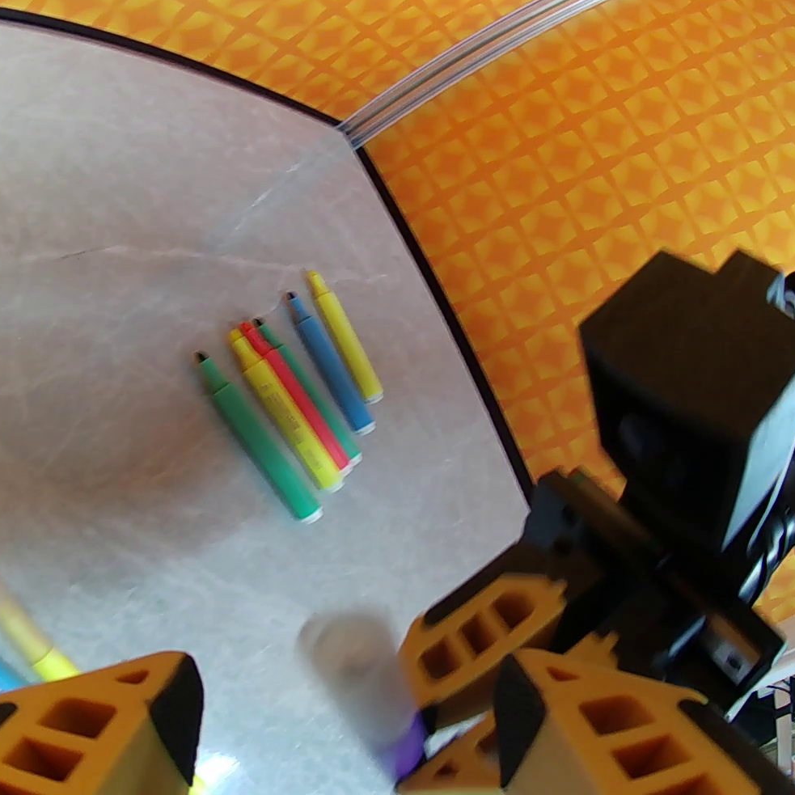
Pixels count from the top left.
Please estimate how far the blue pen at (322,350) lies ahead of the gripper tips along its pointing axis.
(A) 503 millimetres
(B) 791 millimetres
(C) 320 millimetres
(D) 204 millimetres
C

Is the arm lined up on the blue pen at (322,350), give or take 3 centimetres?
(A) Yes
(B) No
B

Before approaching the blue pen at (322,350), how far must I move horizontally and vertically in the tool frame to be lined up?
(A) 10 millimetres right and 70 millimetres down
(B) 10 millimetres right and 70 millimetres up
A

